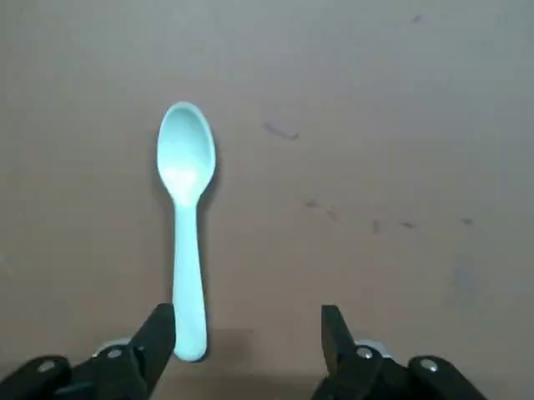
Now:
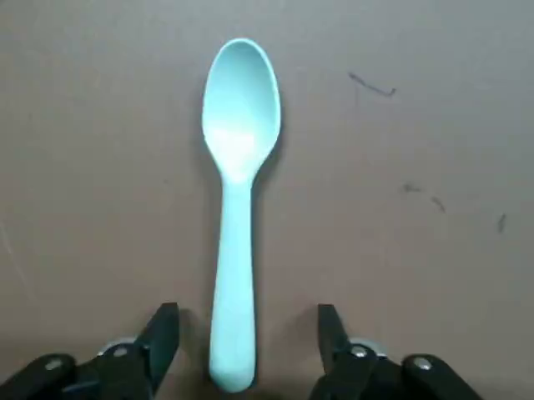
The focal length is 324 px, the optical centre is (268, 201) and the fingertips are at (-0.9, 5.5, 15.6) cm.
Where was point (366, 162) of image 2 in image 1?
[280, 187]
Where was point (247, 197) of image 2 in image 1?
[192, 217]
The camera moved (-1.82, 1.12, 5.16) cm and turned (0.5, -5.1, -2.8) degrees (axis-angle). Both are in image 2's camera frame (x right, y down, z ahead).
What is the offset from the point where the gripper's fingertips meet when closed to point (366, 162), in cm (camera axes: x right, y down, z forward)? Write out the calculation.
Match in image 1: (280, 187)
Lens distortion: small
Without the rotation = (280, 187) rotated by (-0.5, 5.1, 2.8) degrees = (310, 191)
Parallax in x = 310 - 366 = -56 px
Pixels from centre = 310 - 268 = 42 px
Depth = (focal length * move right - pixels from centre * move ahead) / parallax = (324 * (-1.82) - 42 * 5.16) / (-56) = (-589.68 - 216.72) / (-56) = -806.4 / (-56) = 14.4 cm
Right of the camera = (x - centre x) * depth / focal length = (366 - 268) * 14.4 / 324 = 4.4 cm
Down from the camera = (y - centre y) * depth / focal length = (162 - 201) * 14.4 / 324 = -1.7 cm
From the fingertips = (right, down, depth) - fingertips = (4.4, -1.7, 14.4) - (-0.9, 5.5, 15.6) = (5.3, -7.2, -1.2) cm
If I closed now, would that point be between the fingertips? no
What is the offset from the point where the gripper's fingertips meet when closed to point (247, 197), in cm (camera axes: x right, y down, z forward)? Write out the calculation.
Match in image 1: (192, 217)
Lens distortion: small
Without the rotation = (192, 217) rotated by (-0.5, 5.1, 2.8) degrees = (221, 217)
Parallax in x = 221 - 247 = -26 px
Pixels from centre = 221 - 268 = -47 px
Depth = (focal length * move right - pixels from centre * move ahead) / parallax = (324 * (-1.82) - (-47) * 5.16) / (-26) = (-589.68 - (-242.52)) / (-26) = -347.16 / (-26) = 13.4 cm
Right of the camera = (x - centre x) * depth / focal length = (247 - 268) * 13.4 / 324 = -0.9 cm
Down from the camera = (y - centre y) * depth / focal length = (197 - 201) * 13.4 / 324 = -0.2 cm
From the fingertips = (right, down, depth) - fingertips = (-0.9, -0.2, 13.4) - (-0.9, 5.5, 15.6) = (0.0, -5.7, -2.2) cm
If I closed now, would that point be between the fingertips? no
